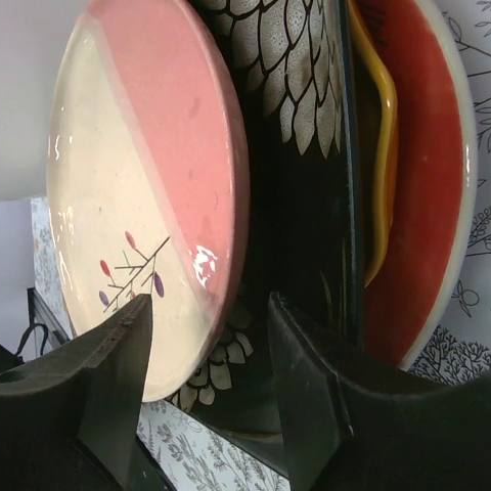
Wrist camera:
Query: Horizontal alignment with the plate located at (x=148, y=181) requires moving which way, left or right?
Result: I'm going with left.
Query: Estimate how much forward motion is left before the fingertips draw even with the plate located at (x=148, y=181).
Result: Still 67 millimetres.
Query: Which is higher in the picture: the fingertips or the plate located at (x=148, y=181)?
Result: In the picture, the plate located at (x=148, y=181) appears higher than the fingertips.
